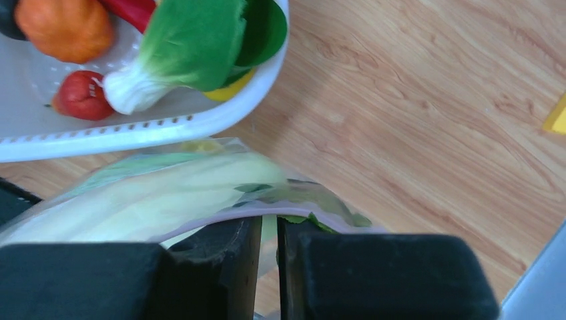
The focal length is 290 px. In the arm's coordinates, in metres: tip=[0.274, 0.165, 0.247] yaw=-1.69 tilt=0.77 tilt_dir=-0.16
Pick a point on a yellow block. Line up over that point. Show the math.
Yellow block: at (554, 123)
Where the gripper would land: (271, 152)
Error right in the image ≈ 0.365 m
Error up in the image ≈ 0.035 m
Image right, in the arm's axes = (cos(yaw), sin(yaw)) = (cos(-1.69), sin(-1.69)) = (-0.119, -0.993)
Image up, in the arm's axes = (-sin(yaw), cos(yaw)) = (0.993, -0.119)
Move = error right × image right + error up × image up = 0.365 × (-0.119, -0.993) + 0.035 × (0.993, -0.119) = (-0.009, -0.367) m
Target = tip + move = (0.274, 0.165) + (-0.009, -0.367) = (0.265, -0.202) m
Distance to move = √((-0.009)² + (-0.367)²) = 0.367 m
Lined up before the move (within 0.02 m)? 0.367 ≥ 0.02, so no
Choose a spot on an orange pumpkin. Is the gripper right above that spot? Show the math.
Orange pumpkin: at (65, 26)
Where the gripper would land: (271, 152)
Error right in the image ≈ -0.204 m
Error up in the image ≈ 0.137 m
Image right, in the arm's axes = (cos(yaw), sin(yaw)) = (cos(-1.69), sin(-1.69)) = (-0.119, -0.993)
Image up, in the arm's axes = (-sin(yaw), cos(yaw)) = (0.993, -0.119)
Move = error right × image right + error up × image up = -0.204 × (-0.119, -0.993) + 0.137 × (0.993, -0.119) = (0.160, 0.186) m
Target = tip + move = (0.274, 0.165) + (0.160, 0.186) = (0.434, 0.351) m
Distance to move = √(0.160² + 0.186²) = 0.245 m
Lined up (within 0.02 m)? 0.245 ≥ 0.02, so no
